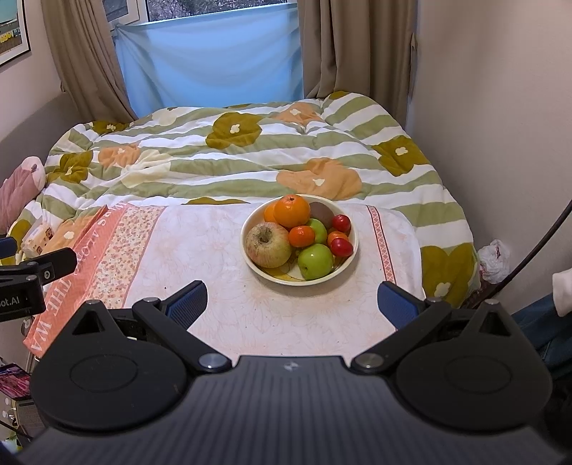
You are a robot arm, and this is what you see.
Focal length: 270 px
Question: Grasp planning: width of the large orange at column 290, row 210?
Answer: 5.7 cm.

